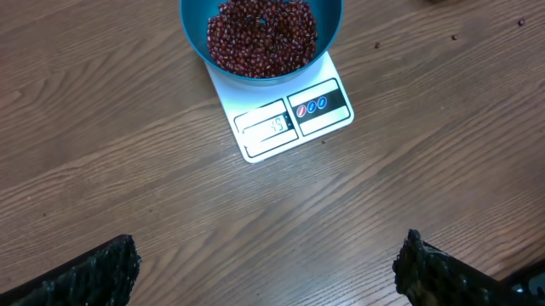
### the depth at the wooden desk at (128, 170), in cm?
Approximately 36.2 cm.

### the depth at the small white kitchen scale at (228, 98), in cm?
Approximately 35.1 cm.

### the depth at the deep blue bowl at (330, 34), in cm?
Approximately 29.4 cm.

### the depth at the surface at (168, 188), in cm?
Approximately 35.9 cm.

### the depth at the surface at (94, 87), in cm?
Approximately 37.7 cm.

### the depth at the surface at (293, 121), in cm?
Approximately 35.3 cm.

